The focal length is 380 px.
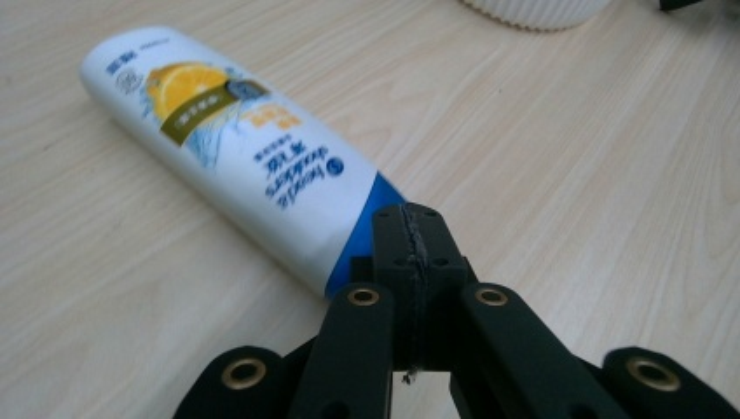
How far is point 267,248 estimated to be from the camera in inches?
6.01

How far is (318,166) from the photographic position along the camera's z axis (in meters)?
0.148

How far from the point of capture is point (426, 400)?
0.141m

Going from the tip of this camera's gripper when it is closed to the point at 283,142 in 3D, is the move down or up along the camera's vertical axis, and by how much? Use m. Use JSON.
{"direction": "up", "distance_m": 0.034}

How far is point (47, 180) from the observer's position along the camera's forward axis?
17.0 cm

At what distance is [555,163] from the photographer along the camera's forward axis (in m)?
0.211

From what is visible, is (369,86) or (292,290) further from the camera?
(369,86)

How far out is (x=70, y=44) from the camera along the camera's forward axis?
212 mm

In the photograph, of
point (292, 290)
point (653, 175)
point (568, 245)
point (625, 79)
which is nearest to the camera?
point (292, 290)

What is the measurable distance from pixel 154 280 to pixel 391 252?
11.8 centimetres

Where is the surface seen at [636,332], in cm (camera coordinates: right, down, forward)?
(11.9, 5.5, 16.8)

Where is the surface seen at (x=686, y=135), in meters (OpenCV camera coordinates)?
(0.198, -0.047, 0.235)

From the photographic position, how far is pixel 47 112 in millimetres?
188

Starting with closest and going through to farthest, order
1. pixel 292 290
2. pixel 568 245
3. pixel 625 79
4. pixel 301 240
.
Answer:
pixel 301 240 < pixel 292 290 < pixel 568 245 < pixel 625 79

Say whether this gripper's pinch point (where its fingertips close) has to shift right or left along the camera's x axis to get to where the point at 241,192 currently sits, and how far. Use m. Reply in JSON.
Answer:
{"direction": "left", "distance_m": 0.059}

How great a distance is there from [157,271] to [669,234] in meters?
0.248

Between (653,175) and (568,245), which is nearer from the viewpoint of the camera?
(568,245)

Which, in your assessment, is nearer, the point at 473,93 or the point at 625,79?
the point at 473,93

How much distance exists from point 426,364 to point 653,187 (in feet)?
0.661

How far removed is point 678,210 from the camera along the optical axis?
0.673 ft

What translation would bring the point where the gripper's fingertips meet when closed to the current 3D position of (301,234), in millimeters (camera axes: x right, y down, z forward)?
(-35, 2, 25)

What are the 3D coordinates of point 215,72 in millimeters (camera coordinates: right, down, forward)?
(-69, -61, 168)

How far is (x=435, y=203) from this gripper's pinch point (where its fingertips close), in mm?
79

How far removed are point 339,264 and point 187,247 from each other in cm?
7.3

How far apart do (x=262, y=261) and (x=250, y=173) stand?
41mm

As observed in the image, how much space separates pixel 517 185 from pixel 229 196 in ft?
0.470

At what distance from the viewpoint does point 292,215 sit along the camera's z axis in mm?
139
